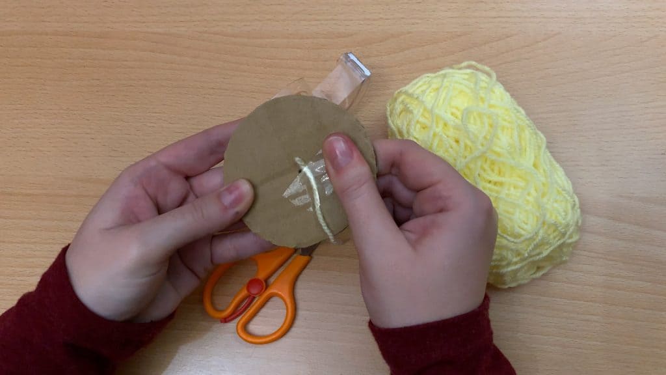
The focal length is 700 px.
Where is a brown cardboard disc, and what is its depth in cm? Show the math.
Pixel: (279, 166)
Endpoints: (278, 245), (300, 96)
Apparent size = sqrt((300 - 278)^2 + (245 - 96)^2) = 151 px
Physical size ≈ 8.8 cm
Depth = focal length * physical size / apparent size = 700 * 8.8 / 151 = 40.8 cm
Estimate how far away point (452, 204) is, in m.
0.389
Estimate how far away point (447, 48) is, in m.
0.519
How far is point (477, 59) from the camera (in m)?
0.516
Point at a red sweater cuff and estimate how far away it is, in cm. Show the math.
Pixel: (87, 319)
Endpoints: (38, 286), (138, 349)
Apparent size = sqrt((138 - 38)^2 + (349 - 286)^2) = 118 px
Physical size ≈ 7.1 cm
Depth = focal length * physical size / apparent size = 700 * 7.1 / 118 = 42.1 cm
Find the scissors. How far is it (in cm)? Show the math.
Pixel: (261, 290)
Endpoints: (223, 322), (317, 243)
Apparent size = sqrt((317 - 223)^2 + (322 - 243)^2) = 123 px
Physical size ≈ 8.6 cm
Depth = focal length * physical size / apparent size = 700 * 8.6 / 123 = 48.9 cm
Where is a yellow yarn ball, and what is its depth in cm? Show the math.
Pixel: (494, 164)
Endpoints: (430, 74), (562, 262)
Apparent size = sqrt((562 - 430)^2 + (262 - 74)^2) = 230 px
Physical size ≈ 14.7 cm
Depth = focal length * physical size / apparent size = 700 * 14.7 / 230 = 44.7 cm
